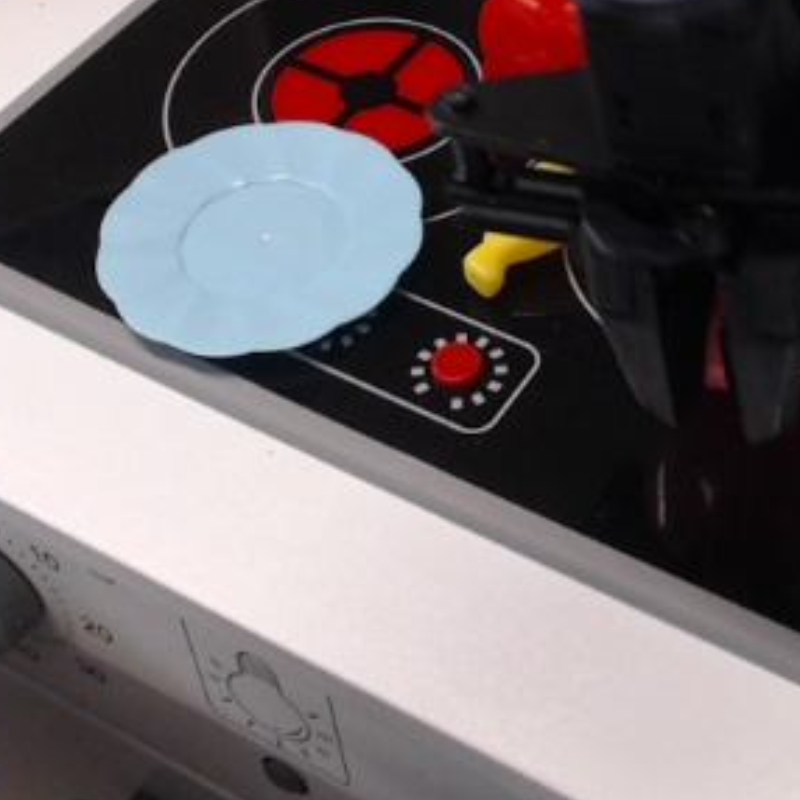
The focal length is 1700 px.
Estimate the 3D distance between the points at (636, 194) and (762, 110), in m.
0.04
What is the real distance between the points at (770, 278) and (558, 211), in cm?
4.4
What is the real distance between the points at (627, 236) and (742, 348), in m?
0.03
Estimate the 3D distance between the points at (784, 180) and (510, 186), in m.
0.06
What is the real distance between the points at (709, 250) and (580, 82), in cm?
3.8
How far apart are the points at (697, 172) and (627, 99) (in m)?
0.02
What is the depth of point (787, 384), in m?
0.31
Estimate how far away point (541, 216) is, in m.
0.31
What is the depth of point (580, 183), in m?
0.30
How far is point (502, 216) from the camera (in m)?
0.32
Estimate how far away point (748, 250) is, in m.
0.30
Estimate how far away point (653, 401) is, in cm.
33.1
